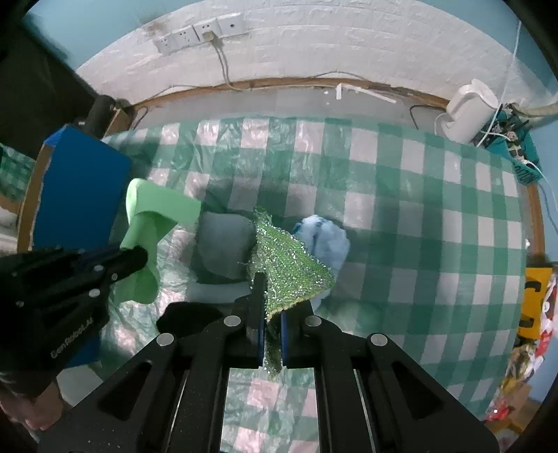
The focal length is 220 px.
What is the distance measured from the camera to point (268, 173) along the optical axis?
21.8cm

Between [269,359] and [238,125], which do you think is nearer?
[269,359]

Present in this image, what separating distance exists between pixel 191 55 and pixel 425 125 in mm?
875

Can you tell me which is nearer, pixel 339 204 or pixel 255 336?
pixel 255 336

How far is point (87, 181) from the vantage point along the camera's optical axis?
173mm

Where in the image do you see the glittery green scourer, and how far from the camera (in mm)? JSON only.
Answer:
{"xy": [289, 268], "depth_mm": 103}

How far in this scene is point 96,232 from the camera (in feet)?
0.649

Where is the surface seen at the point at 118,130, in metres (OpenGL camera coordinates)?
(-0.717, 0.450, -0.757)

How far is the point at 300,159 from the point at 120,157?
0.217 metres

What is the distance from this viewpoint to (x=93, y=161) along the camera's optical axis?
0.572 ft

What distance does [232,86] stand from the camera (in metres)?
0.708

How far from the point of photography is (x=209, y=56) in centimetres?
56.4

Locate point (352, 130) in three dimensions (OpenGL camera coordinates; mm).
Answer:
(85, 99, -197)

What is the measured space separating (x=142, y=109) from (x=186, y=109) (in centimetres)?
30.0

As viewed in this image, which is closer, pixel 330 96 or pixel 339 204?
pixel 339 204

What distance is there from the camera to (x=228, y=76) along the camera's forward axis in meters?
0.668

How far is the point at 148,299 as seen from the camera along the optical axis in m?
0.147

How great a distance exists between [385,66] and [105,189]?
0.819 m
